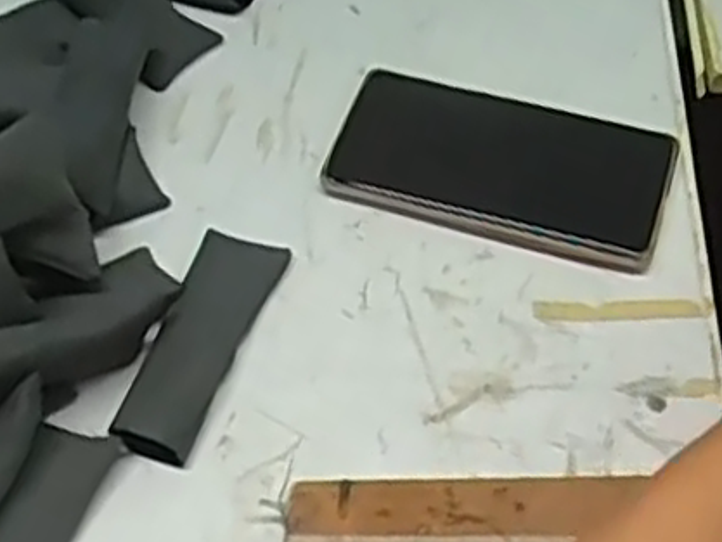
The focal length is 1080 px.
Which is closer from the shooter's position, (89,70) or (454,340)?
(454,340)

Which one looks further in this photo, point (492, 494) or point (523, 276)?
point (523, 276)

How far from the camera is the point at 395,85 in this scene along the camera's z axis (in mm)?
549

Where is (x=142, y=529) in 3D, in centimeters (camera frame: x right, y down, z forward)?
(-8.5, 10.1, 45.7)

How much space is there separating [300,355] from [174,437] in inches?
2.40

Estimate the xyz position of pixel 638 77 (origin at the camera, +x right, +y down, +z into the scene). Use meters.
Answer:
(0.143, -0.100, 0.541)

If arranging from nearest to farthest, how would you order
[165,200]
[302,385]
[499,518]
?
[499,518] < [302,385] < [165,200]

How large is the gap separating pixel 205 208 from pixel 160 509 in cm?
14.3

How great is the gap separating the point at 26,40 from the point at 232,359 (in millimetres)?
222

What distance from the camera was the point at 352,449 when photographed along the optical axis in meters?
0.461

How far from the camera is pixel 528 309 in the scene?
1.593ft

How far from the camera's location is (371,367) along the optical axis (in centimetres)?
47.9

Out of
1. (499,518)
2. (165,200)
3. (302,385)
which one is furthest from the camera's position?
(165,200)

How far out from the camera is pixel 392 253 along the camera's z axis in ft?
1.669

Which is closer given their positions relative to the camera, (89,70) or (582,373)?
(582,373)

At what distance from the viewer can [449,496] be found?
1.425ft

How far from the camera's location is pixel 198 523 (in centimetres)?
45.5

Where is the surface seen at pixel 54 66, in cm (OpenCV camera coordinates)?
(-14.7, -10.0, 54.0)

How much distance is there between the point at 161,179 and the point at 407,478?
19.9 cm

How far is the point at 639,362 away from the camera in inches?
18.36

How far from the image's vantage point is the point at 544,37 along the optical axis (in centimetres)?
55.7

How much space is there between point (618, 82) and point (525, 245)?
4.33 inches

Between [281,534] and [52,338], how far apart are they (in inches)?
4.59
